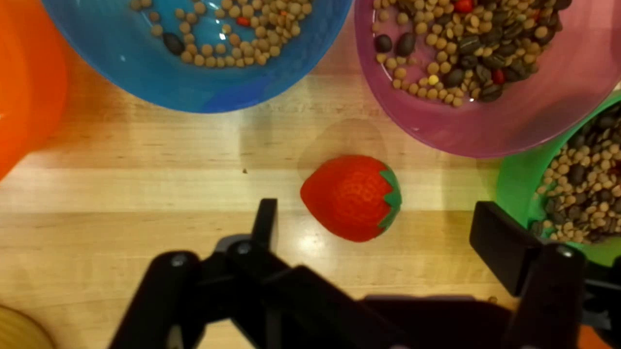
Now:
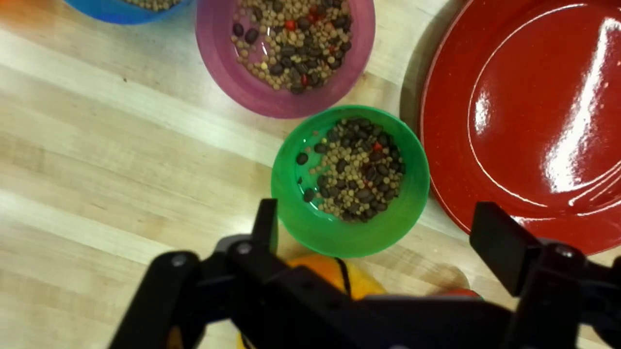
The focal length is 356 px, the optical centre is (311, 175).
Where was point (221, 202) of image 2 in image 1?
[412, 276]
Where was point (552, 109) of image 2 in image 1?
out of view
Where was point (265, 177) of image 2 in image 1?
[463, 225]
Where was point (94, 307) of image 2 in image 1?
out of view
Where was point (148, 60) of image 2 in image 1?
[268, 134]
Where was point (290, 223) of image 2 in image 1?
hidden
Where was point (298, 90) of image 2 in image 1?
[491, 95]
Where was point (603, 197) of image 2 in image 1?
out of view
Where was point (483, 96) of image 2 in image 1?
out of view
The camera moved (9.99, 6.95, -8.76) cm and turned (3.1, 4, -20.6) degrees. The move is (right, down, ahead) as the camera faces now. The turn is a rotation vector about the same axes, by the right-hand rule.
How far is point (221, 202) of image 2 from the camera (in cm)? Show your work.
Match in image 1: (412, 276)
Lens distortion: small
Without the rotation = (412, 276) rotated by (-3.1, -4, 20.6) degrees = (342, 320)
Disparity in x = 342 - 221 = 121 px
Pixels from centre = 342 - 311 = 31 px
Depth = (focal length * move right - pixels from centre * move ahead) / disparity = (356 * 9.99 - 31 * (-8.76)) / 121 = (3556.44 - (-271.56)) / 121 = 3828 / 121 = 31.6 cm
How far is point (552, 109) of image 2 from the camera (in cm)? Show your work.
Match in image 1: out of view, so can't triangulate
Depth ~ 29.8 cm
